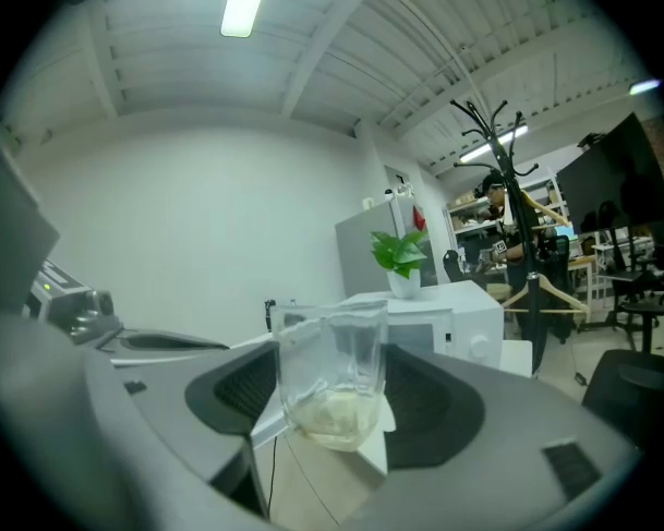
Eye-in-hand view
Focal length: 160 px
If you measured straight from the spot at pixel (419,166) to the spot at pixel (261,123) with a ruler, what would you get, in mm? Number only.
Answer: 2811
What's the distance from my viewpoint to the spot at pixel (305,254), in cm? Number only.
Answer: 119.3
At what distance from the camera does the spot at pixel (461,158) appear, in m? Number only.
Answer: 1.897
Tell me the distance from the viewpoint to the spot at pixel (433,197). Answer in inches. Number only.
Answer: 103.7
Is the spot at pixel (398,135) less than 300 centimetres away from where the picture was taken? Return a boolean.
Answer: true
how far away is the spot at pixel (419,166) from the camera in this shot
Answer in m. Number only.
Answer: 2.632
